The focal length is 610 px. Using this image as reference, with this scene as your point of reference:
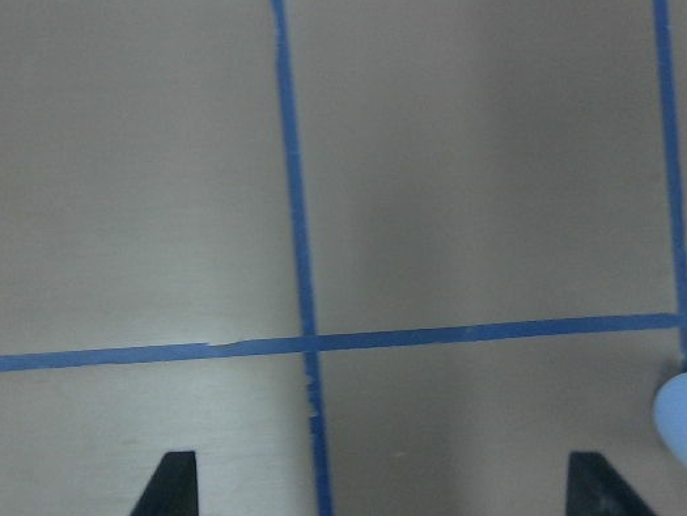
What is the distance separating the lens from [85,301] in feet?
1.247

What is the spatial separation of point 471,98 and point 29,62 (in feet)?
0.917

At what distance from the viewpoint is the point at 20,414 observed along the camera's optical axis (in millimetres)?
380

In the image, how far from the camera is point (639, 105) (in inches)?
15.35

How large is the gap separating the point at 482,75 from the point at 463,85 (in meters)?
0.013

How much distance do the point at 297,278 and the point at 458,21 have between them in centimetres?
19.2

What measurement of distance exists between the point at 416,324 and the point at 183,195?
169mm

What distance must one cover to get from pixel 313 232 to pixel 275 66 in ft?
0.353

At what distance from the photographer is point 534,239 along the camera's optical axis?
39.0cm

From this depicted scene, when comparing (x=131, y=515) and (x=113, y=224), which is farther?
(x=113, y=224)

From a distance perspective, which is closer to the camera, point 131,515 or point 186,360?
point 131,515

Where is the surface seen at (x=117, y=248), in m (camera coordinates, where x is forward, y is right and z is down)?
(0.380, -0.143, -0.006)

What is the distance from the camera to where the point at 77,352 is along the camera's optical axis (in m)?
0.381

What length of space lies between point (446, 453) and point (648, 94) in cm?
26.3

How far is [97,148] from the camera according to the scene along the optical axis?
0.378 meters

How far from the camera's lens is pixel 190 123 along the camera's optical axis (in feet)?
1.245

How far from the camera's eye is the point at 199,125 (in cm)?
38.0

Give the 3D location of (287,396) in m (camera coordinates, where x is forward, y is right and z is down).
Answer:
(0.386, -0.036, 0.088)

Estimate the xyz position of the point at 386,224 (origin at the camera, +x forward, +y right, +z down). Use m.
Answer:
(0.386, 0.027, -0.021)

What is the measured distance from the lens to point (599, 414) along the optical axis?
15.49 inches

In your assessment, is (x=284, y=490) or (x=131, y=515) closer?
(x=131, y=515)
